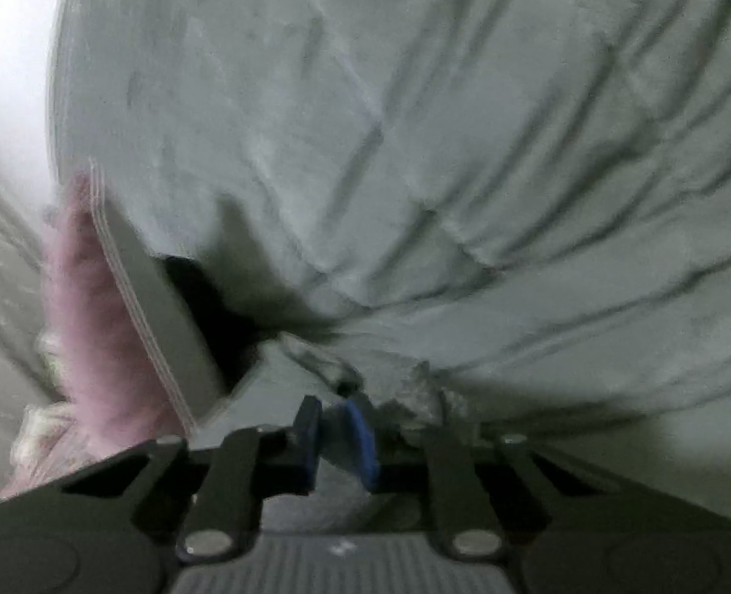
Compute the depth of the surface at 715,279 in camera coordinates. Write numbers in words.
seventeen centimetres
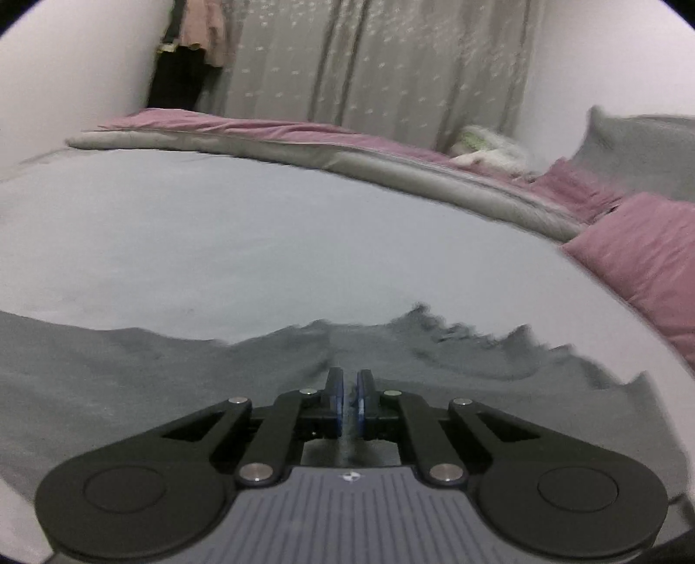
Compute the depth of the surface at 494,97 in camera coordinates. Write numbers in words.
one hundred eighty-six centimetres
